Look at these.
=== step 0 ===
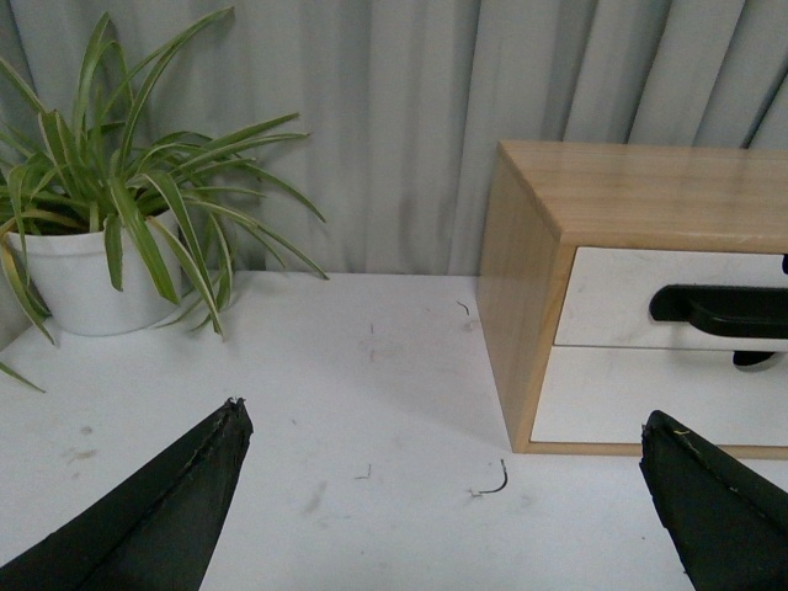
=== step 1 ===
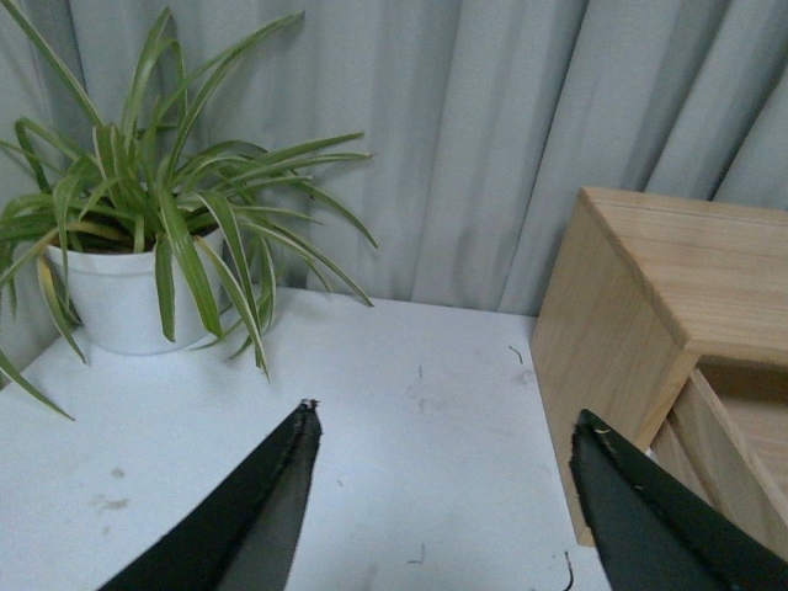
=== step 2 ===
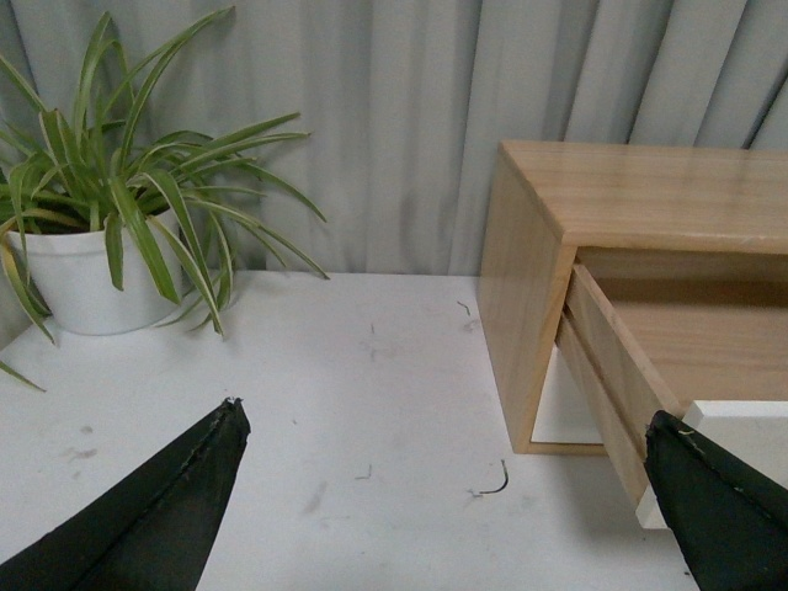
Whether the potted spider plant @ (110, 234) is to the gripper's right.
No.

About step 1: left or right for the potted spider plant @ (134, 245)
For the potted spider plant @ (134, 245), it's left.

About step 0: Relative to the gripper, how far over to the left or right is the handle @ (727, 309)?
About 21.4 cm right.

